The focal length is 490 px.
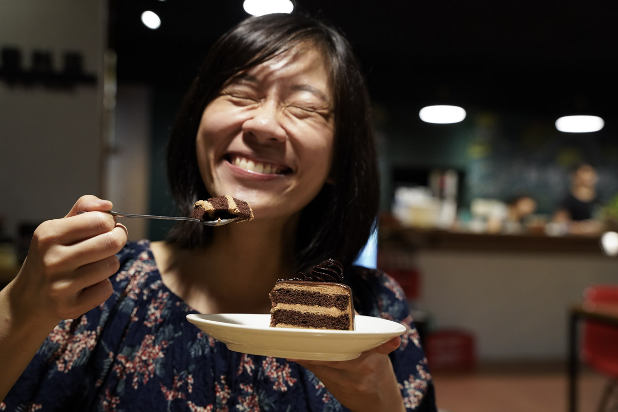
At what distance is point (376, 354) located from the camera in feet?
3.77

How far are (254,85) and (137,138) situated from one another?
4.36 meters

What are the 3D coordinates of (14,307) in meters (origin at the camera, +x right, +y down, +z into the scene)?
(-0.68, 0.23, 1.12)

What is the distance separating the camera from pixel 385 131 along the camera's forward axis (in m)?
10.5

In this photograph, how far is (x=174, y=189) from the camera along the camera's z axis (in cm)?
165

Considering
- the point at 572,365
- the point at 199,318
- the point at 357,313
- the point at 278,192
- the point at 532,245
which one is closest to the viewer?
the point at 199,318

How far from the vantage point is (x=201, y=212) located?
1.20 m

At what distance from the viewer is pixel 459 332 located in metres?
6.38

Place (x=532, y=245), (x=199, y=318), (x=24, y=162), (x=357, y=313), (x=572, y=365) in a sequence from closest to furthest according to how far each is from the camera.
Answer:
1. (x=199, y=318)
2. (x=357, y=313)
3. (x=24, y=162)
4. (x=572, y=365)
5. (x=532, y=245)

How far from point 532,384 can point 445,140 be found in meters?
6.30

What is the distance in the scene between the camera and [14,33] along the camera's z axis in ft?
7.30

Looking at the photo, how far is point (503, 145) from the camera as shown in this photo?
11055 millimetres

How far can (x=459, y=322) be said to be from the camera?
661 cm

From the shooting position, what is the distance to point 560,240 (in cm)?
686

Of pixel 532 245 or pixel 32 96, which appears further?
pixel 532 245

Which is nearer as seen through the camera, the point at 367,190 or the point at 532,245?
the point at 367,190

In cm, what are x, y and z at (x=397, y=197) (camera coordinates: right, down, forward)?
(162, -15, 889)

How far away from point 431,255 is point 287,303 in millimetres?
5600

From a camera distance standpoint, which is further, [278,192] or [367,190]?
[367,190]

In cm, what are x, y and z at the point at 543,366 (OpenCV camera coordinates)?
(316, 215, 654)

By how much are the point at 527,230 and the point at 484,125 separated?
4385mm

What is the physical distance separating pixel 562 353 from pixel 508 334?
907 mm

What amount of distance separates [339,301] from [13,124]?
2.04 meters
